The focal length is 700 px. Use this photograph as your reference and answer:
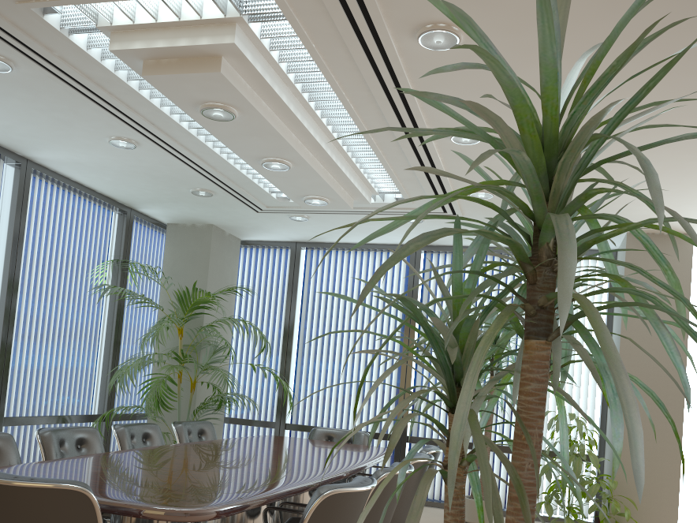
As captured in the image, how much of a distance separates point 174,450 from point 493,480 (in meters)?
4.03

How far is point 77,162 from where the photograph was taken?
6166mm

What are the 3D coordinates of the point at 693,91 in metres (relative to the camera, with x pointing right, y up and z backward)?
(1.85, 0.91, -3.90)

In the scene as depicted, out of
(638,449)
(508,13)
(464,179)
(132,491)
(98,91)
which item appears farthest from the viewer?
(98,91)

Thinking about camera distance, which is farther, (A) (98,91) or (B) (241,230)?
(B) (241,230)

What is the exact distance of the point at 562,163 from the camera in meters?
1.13

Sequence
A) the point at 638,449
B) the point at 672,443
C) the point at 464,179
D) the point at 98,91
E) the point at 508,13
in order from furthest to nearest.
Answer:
the point at 672,443, the point at 98,91, the point at 508,13, the point at 464,179, the point at 638,449

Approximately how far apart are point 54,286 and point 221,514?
4.49 metres

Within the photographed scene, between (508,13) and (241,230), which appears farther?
(241,230)

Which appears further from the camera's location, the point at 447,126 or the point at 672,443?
the point at 672,443

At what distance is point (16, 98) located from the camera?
15.8ft

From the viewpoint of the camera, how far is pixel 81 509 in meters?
2.55

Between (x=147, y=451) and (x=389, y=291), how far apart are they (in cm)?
441

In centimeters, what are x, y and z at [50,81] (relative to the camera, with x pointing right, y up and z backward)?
(-187, 111, -449)

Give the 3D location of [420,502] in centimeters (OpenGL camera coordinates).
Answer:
(11, -38, -106)

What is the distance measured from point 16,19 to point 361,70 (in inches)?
71.2

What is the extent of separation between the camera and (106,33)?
3.81 meters

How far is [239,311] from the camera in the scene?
8975 mm

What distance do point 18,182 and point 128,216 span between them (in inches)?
64.7

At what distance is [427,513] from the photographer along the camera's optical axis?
23.8 ft

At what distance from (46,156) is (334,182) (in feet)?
8.27

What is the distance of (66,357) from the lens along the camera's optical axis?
22.6ft

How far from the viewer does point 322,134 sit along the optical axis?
194 inches
